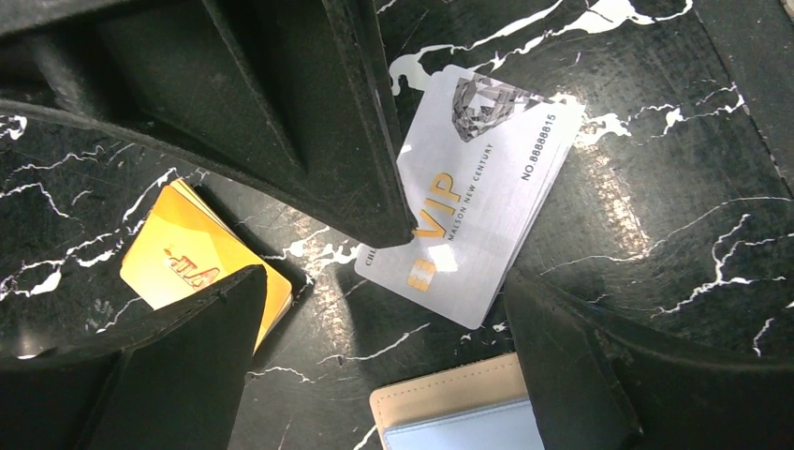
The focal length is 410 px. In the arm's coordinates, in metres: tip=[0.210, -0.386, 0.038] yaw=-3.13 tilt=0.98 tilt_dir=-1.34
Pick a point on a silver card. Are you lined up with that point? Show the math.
Silver card: at (487, 178)
Where the gripper would land if lowered straight down: (391, 275)
Offset right in the image ≈ 0.036 m
Offset up in the image ≈ 0.037 m
Image right, in the arm's axes = (cos(yaw), sin(yaw)) = (cos(-3.13), sin(-3.13)) = (-1.000, -0.012)
Image up, in the arm's axes = (-sin(yaw), cos(yaw)) = (0.012, -1.000)
Move = offset right · image right + offset up · image up = 0.036 · (-1.000, -0.012) + 0.037 · (0.012, -1.000) = (-0.036, -0.037) m
Target = tip + move = (0.210, -0.386) + (-0.036, -0.037) = (0.174, -0.423) m
Distance to move = √((-0.036)² + (-0.037)²) = 0.052 m
Lined up (within 0.02 m)? 0.052 ≥ 0.02, so no
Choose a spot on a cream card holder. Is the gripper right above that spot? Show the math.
Cream card holder: at (440, 399)
Where the gripper would land if lowered straight down: (391, 275)
Offset right in the image ≈ 0.018 m
Offset up in the image ≈ -0.047 m
Image right, in the arm's axes = (cos(yaw), sin(yaw)) = (cos(-3.13), sin(-3.13)) = (-1.000, -0.012)
Image up, in the arm's axes = (-sin(yaw), cos(yaw)) = (0.012, -1.000)
Move = offset right · image right + offset up · image up = 0.018 · (-1.000, -0.012) + (-0.047) · (0.012, -1.000) = (-0.019, 0.047) m
Target = tip + move = (0.210, -0.386) + (-0.019, 0.047) = (0.191, -0.339) m
Distance to move = √((-0.019)² + 0.047²) = 0.051 m
Lined up (within 0.02 m)? 0.051 ≥ 0.02, so no
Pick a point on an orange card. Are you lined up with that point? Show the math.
Orange card: at (187, 262)
Where the gripper would land if lowered straight down: (391, 275)
Offset right in the image ≈ -0.101 m
Offset up in the image ≈ 0.004 m
Image right, in the arm's axes = (cos(yaw), sin(yaw)) = (cos(-3.13), sin(-3.13)) = (-1.000, -0.012)
Image up, in the arm's axes = (-sin(yaw), cos(yaw)) = (0.012, -1.000)
Move = offset right · image right + offset up · image up = -0.101 · (-1.000, -0.012) + 0.004 · (0.012, -1.000) = (0.101, -0.003) m
Target = tip + move = (0.210, -0.386) + (0.101, -0.003) = (0.311, -0.389) m
Distance to move = √(0.101² + (-0.003)²) = 0.101 m
Lined up (within 0.02 m)? 0.101 ≥ 0.02, so no
